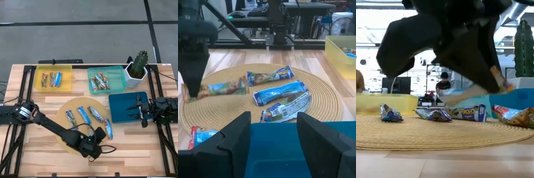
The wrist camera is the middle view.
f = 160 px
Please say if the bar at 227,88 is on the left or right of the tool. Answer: Left
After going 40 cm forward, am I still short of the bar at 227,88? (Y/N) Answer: N
